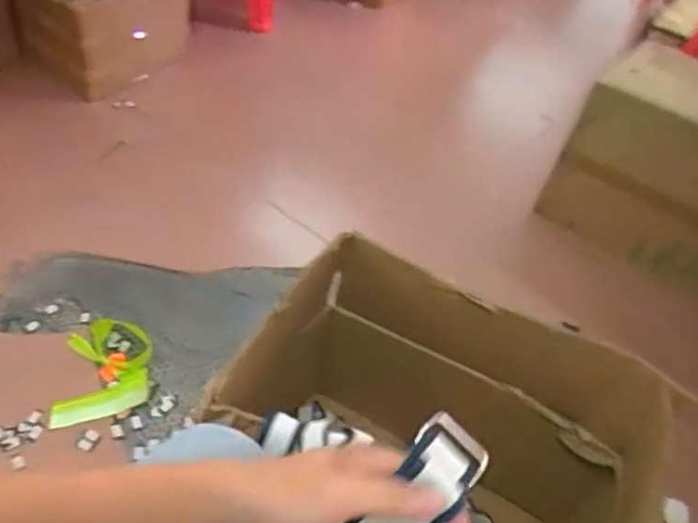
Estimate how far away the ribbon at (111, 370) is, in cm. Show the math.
Endpoints: (99, 318), (99, 419)
Real span ≈ 21.2 cm
Span in the image = 419 − 318 = 101 px
Focal length ≈ 640 px
Distance = focal length × real span ÷ span in the image = 640 × 21.2 ÷ 101 = 134.3 cm
